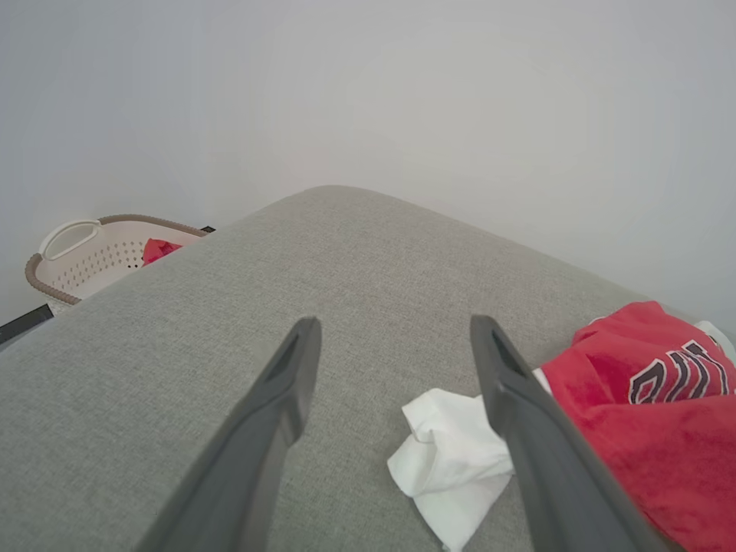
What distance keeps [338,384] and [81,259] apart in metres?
0.664

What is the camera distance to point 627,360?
20.2 centimetres

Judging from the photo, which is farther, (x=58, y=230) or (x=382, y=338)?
(x=58, y=230)

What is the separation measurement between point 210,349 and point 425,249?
0.221 metres

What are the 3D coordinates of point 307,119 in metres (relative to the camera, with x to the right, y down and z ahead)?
(-0.111, -0.286, 0.694)

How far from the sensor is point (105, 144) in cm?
65.9

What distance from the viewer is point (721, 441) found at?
0.166 meters

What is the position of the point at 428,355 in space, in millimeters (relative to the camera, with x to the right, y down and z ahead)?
(43, 57, 267)

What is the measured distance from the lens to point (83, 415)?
0.217m

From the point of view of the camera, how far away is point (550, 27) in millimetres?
471

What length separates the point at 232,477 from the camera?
0.063 m

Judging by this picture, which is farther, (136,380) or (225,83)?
(225,83)

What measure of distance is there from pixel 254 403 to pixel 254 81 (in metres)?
0.754

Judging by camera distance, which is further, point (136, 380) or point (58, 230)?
point (58, 230)

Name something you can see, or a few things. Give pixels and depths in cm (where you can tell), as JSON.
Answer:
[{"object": "basket", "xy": [64, 261], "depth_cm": 66.3}, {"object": "red cloth", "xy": [159, 249]}, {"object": "white sleeve", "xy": [448, 459], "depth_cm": 17.7}]

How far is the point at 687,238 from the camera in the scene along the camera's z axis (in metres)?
0.534

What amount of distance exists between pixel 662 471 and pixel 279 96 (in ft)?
2.428

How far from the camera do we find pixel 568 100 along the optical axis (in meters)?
0.507
